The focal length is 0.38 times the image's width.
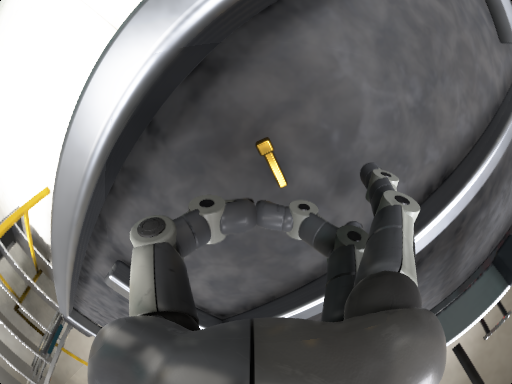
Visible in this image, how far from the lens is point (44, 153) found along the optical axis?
1.036 meters

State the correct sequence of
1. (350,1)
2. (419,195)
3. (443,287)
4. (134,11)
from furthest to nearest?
(443,287) > (419,195) > (350,1) > (134,11)

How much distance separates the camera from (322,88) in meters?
0.157

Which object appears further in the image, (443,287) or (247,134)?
(443,287)

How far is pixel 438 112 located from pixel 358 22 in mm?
156

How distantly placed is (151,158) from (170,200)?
55 millimetres

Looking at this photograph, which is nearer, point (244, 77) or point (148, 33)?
point (148, 33)

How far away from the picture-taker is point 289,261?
263 mm

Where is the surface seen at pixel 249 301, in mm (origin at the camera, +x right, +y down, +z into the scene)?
(-12, 204, 318)

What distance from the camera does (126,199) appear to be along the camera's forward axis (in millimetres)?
213

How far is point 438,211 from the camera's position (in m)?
0.178

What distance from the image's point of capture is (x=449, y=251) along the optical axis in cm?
29.3

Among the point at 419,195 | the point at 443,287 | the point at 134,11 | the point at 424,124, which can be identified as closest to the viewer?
the point at 134,11

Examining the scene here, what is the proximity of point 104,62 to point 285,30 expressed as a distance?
0.152 m

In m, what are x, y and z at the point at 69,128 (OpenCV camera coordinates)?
(-0.157, -0.054, 0.101)

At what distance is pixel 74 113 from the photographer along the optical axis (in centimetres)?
9.6

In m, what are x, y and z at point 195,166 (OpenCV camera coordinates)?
(-0.064, -0.027, 0.194)

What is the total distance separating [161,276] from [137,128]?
13.3cm

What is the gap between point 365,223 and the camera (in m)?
0.233

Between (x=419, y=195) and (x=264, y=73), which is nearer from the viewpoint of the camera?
(x=264, y=73)

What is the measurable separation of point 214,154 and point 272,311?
0.871 feet

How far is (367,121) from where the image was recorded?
17.0cm

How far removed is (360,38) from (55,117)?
6.670 feet
